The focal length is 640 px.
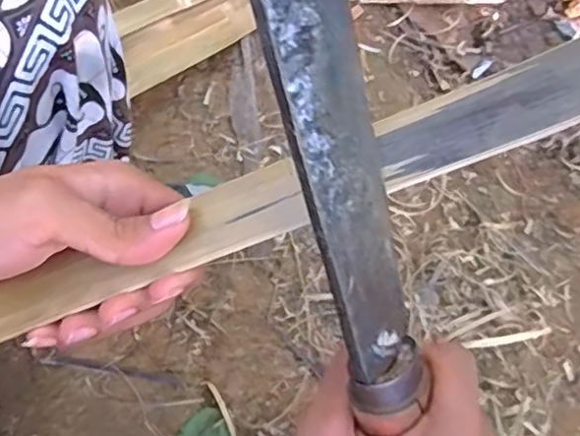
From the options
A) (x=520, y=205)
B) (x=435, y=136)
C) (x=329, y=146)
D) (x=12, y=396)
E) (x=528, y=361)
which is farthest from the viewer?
(x=520, y=205)

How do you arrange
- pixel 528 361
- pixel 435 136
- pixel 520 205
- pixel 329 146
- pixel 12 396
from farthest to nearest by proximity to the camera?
pixel 520 205 → pixel 528 361 → pixel 12 396 → pixel 435 136 → pixel 329 146

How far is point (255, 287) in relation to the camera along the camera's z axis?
79.3cm

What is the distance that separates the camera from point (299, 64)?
0.191m

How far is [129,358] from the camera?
749mm

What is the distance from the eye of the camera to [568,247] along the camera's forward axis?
2.888 feet

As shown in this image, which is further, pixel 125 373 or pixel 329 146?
pixel 125 373

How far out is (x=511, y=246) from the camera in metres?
0.846

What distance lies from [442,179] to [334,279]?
67.2cm

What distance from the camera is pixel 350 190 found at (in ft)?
0.719

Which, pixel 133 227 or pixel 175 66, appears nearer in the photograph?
pixel 133 227

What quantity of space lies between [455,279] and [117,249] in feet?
2.092

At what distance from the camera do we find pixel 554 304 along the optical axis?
33.54 inches

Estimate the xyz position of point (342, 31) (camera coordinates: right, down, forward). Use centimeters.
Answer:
(1.6, -5.9, 20.2)

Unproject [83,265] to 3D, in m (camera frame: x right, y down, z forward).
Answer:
(-0.089, 0.020, 0.269)

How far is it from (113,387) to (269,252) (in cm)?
24.3

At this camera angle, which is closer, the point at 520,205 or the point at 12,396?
the point at 12,396

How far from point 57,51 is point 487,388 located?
657 millimetres

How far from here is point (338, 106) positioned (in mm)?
207

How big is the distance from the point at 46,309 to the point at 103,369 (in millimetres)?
511

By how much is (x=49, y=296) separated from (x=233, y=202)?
89mm

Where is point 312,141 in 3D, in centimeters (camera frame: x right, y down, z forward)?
(0.6, -2.4, 20.1)

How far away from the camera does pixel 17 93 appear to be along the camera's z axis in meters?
0.307
